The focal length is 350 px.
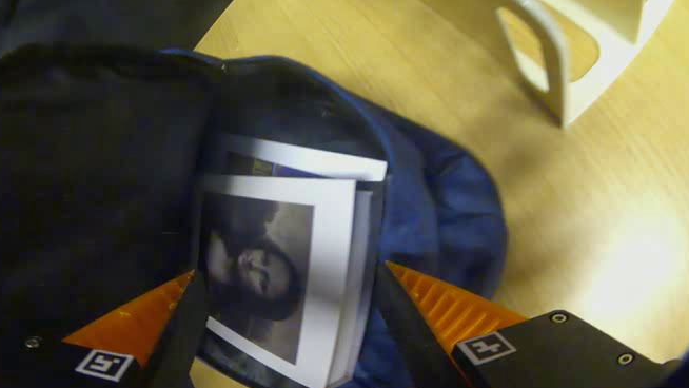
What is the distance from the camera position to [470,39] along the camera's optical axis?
233 millimetres

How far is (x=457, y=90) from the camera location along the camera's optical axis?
242mm

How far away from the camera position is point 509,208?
215mm

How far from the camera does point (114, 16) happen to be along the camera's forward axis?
315 mm

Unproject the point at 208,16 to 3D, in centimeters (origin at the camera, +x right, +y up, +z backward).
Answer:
(-19.8, 30.2, -41.6)

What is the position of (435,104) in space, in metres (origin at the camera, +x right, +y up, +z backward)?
(0.074, 0.075, -0.253)

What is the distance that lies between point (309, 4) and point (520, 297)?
1.288ft

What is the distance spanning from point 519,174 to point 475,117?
5.9cm

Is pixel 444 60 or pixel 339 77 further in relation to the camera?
pixel 339 77

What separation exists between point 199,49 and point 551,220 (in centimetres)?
53.0

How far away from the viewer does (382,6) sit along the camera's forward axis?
0.926 feet

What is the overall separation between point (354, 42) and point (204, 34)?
300 mm

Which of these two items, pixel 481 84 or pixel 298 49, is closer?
pixel 481 84

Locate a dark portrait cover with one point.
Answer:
(273,273)

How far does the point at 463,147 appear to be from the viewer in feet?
0.73

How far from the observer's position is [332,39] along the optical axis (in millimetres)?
316

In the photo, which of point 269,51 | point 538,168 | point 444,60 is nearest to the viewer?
point 538,168

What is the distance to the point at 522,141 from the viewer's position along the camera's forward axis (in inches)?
8.37
